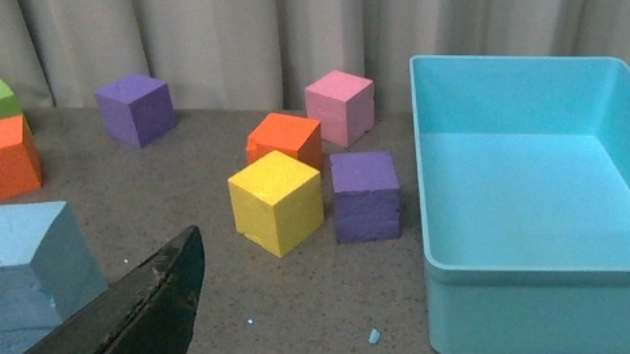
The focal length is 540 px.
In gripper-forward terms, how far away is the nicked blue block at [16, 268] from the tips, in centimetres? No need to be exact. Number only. 15
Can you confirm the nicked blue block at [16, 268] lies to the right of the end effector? no
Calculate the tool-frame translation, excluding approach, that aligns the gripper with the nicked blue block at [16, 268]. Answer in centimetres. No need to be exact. left 21; down 16
